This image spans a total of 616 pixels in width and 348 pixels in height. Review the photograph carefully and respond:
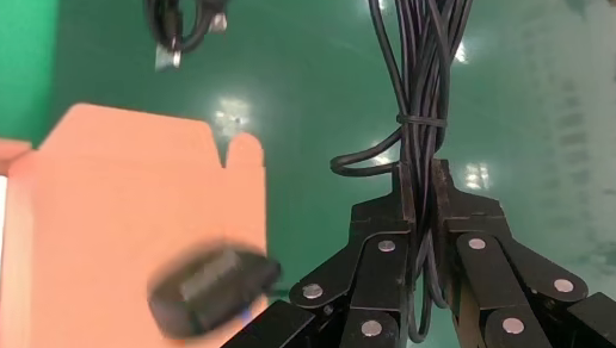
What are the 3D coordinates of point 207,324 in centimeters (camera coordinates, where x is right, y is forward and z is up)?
(-10.3, 56.8, -15.9)

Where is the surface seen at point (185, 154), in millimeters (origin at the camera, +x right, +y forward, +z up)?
(-128, 588, 21)

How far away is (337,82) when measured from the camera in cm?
87.5

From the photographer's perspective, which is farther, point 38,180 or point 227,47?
point 227,47

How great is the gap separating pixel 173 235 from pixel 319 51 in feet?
1.403

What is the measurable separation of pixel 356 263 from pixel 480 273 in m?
0.026

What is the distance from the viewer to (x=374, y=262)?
109mm

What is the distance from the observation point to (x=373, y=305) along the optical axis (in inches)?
3.75

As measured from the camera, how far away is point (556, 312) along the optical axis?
0.299 ft

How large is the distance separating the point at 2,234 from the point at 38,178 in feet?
0.195

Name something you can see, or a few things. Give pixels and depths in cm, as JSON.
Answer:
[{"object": "dangling mouse", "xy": [211, 290], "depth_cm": 57.8}]

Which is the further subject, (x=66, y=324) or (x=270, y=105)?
(x=270, y=105)

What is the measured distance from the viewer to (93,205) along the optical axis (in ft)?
1.684

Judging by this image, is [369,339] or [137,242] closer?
[369,339]

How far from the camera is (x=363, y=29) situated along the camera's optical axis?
3.153 feet

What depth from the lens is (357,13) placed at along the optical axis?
3.124 feet

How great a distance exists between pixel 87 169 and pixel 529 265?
482 mm

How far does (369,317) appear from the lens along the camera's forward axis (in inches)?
3.64
